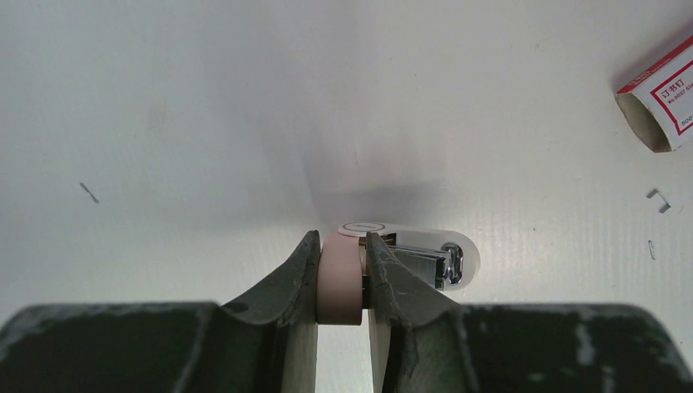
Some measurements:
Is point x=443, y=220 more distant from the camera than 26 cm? No.
